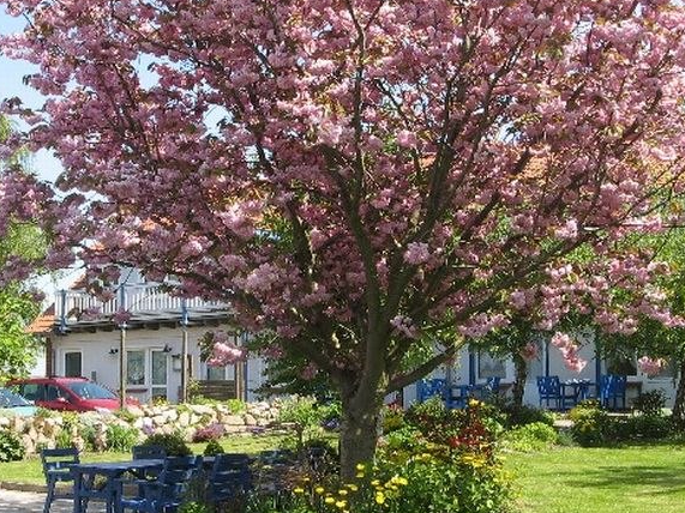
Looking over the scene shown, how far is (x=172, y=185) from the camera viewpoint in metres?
10.7

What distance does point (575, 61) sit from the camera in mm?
10440

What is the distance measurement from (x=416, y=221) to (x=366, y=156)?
0.80 m

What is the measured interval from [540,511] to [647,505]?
1341mm

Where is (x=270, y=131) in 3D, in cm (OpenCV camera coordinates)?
(-66, -115, 1065)

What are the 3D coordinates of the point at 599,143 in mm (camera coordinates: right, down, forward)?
(2389, -1055, 10848)

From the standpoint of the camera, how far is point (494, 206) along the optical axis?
463 inches

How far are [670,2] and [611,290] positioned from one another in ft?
11.8

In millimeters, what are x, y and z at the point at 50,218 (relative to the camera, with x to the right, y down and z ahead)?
(-2804, -364, 11122)

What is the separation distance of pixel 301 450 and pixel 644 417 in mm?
11769

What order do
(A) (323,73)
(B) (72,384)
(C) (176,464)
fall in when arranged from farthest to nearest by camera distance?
(B) (72,384) > (C) (176,464) > (A) (323,73)

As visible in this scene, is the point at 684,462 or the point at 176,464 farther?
the point at 684,462

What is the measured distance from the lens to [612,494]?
591 inches

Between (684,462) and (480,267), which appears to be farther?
(684,462)

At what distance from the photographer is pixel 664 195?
478 inches

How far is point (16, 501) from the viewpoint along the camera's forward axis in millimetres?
15848

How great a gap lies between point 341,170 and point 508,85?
1.71 metres

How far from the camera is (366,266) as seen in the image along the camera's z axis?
11.0 metres

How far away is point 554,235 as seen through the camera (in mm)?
11356

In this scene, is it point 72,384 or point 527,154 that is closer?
point 527,154

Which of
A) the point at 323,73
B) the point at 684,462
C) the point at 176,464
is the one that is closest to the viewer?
the point at 323,73

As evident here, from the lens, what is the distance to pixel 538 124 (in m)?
11.0

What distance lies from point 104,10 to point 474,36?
3499 millimetres
